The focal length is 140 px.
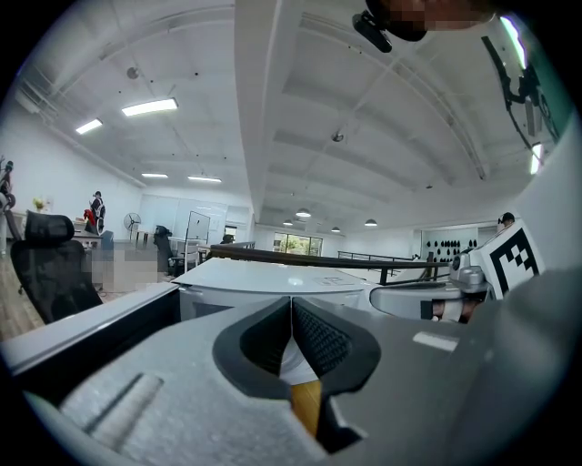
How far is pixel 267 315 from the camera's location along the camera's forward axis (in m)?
0.079

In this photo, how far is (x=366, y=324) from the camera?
2.40 inches

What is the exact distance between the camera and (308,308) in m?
0.086

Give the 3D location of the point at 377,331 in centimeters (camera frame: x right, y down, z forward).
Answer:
(4.3, 5.2, 5.3)

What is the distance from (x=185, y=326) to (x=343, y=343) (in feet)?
0.270

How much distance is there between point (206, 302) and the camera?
0.172 meters

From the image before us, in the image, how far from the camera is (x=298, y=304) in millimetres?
96

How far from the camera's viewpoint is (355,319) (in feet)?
0.220

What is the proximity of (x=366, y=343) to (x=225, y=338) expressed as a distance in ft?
0.217

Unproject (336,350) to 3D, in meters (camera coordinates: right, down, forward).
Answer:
(0.024, 0.066, 0.059)

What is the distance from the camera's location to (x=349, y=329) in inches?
2.35

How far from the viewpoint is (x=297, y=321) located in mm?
96

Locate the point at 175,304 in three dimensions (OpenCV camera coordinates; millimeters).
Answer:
(-169, 108, 149)

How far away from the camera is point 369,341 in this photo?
48mm
